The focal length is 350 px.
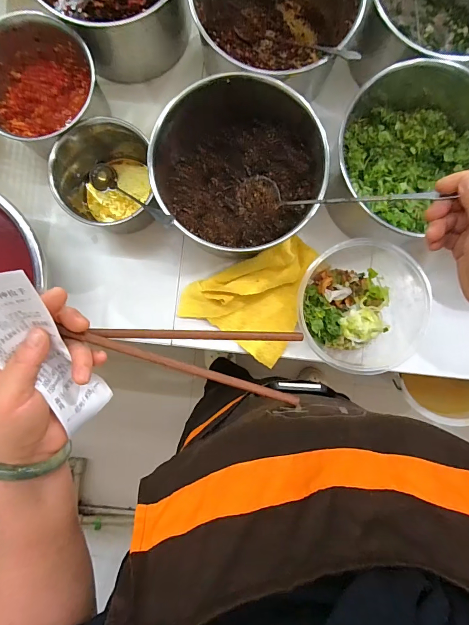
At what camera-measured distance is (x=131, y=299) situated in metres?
0.554

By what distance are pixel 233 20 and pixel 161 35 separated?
121mm

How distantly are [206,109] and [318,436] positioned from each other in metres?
0.471

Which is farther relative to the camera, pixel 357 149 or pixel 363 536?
pixel 357 149

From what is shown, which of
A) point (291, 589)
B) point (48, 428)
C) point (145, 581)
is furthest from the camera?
point (48, 428)

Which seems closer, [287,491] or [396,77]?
[287,491]

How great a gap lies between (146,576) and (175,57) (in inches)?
25.63

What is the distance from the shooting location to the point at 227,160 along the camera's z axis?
20.71 inches

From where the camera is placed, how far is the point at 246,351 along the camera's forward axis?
0.538 metres

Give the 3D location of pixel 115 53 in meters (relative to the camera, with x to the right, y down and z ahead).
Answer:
(-0.172, -0.373, 0.507)

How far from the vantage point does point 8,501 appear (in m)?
0.271

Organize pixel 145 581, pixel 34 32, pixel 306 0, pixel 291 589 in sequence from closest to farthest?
1. pixel 291 589
2. pixel 145 581
3. pixel 34 32
4. pixel 306 0

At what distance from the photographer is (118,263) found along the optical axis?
21.91 inches

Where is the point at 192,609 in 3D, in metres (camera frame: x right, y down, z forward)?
(-0.020, 0.143, 0.170)

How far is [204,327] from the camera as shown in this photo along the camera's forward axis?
54.7cm

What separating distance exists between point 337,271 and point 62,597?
1.613 ft

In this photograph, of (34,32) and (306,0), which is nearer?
(34,32)

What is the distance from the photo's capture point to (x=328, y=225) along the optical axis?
0.550 m

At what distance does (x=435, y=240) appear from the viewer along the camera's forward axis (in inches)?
12.31

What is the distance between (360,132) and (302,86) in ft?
0.359

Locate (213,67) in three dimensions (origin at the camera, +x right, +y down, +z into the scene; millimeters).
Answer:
(-33, -378, 545)

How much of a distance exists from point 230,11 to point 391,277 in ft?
1.557

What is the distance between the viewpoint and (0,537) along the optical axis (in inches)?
10.82
